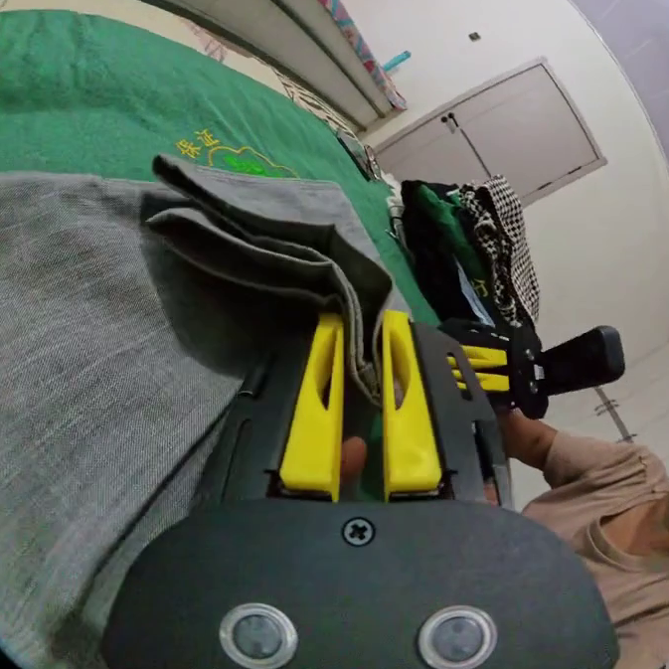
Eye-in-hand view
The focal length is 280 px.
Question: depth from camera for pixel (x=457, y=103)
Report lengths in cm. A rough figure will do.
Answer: 219 centimeters

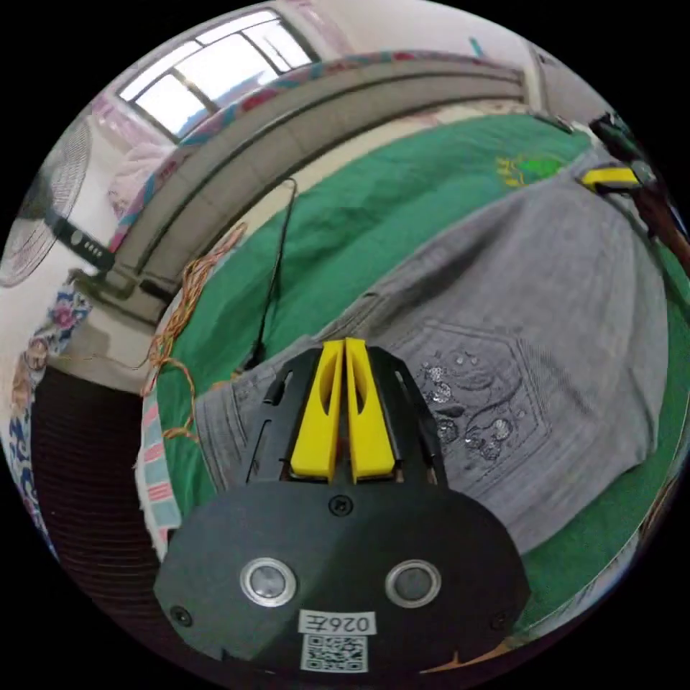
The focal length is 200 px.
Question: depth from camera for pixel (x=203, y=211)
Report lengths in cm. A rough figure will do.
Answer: 73 centimeters

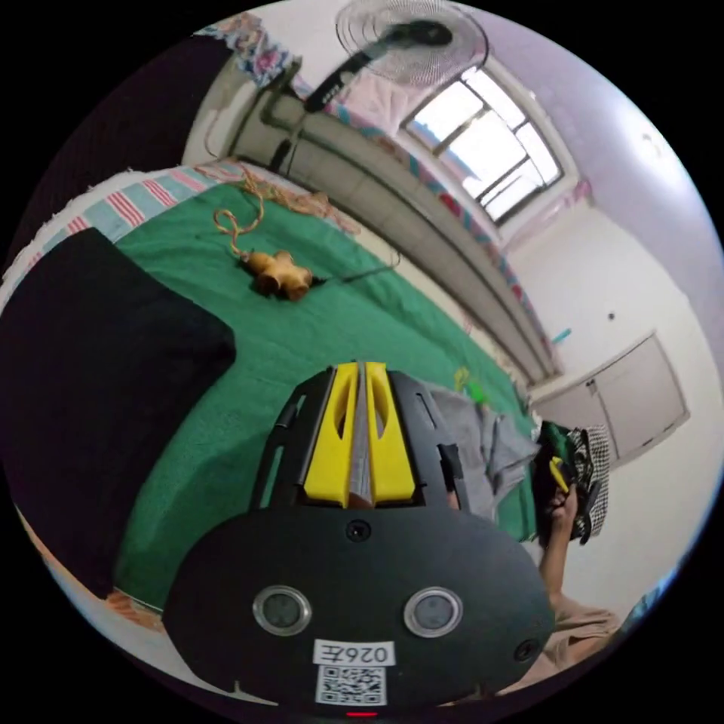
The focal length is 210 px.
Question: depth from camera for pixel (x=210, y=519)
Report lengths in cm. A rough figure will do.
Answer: 16 centimeters

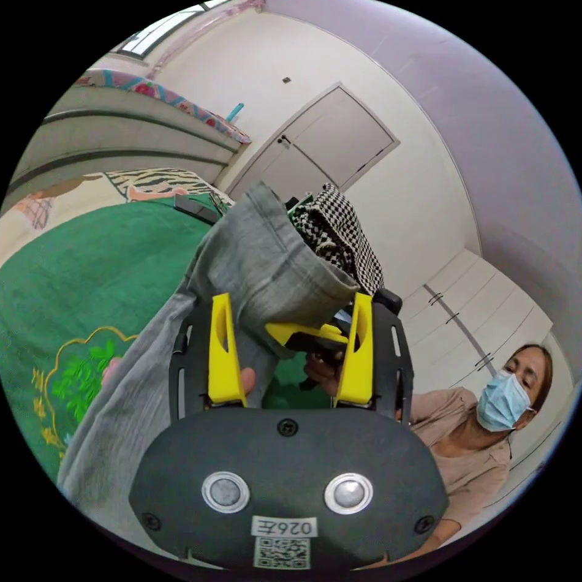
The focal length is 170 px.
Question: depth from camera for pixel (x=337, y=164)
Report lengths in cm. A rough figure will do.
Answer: 223 centimeters

